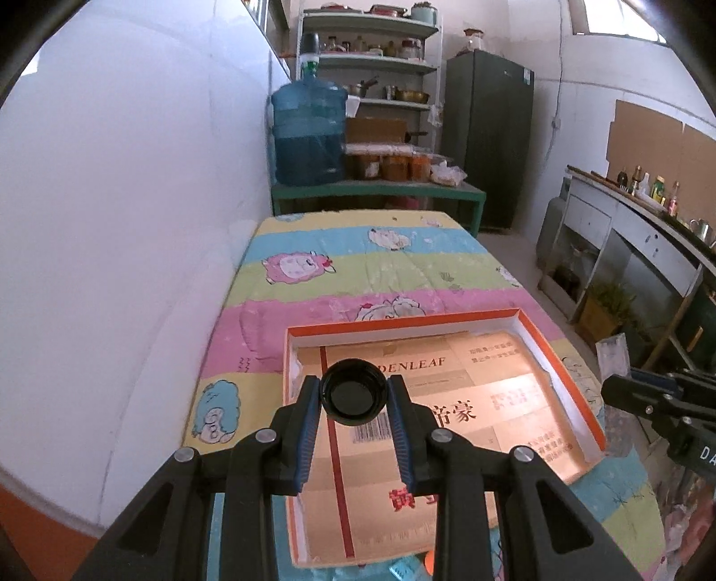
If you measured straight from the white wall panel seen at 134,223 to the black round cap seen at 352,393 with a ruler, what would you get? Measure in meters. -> Approximately 0.22 meters
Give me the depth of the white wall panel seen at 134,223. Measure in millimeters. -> Approximately 169 millimeters
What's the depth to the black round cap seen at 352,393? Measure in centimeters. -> Approximately 12 centimeters
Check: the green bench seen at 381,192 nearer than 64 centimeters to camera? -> No
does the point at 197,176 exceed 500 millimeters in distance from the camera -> No
